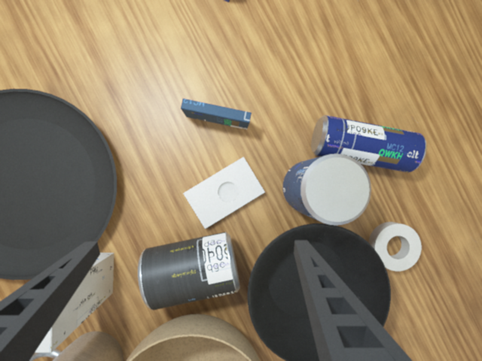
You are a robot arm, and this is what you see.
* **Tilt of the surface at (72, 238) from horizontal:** 17 deg
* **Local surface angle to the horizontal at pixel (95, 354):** 89 deg
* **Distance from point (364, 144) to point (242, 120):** 15.3 centimeters
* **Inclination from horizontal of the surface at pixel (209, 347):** 0 deg
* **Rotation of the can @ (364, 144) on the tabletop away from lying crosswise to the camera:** 10 deg
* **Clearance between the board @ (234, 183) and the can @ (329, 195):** 2.5 centimeters
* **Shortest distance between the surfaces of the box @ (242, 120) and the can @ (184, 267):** 13.8 centimeters
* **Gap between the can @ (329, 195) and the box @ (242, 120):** 8.0 centimeters
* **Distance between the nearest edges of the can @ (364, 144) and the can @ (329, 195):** 0.5 centimeters
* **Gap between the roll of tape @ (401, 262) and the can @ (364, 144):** 7.0 centimeters
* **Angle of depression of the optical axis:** 88 deg
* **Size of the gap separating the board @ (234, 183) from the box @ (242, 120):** 3.9 centimeters
